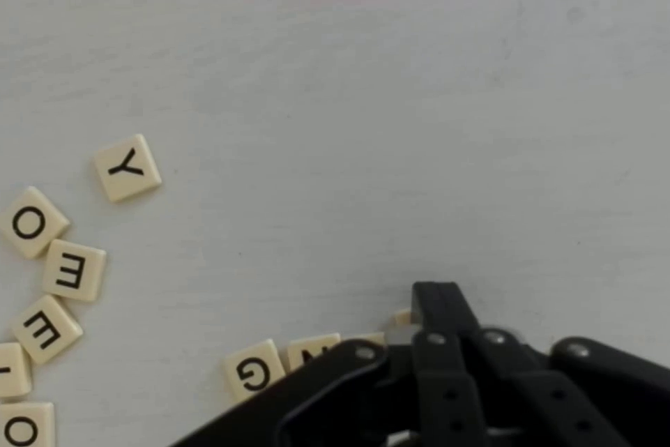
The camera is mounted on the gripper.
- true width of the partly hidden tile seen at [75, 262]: 20 millimeters
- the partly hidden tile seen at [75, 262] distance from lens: 176 millimeters
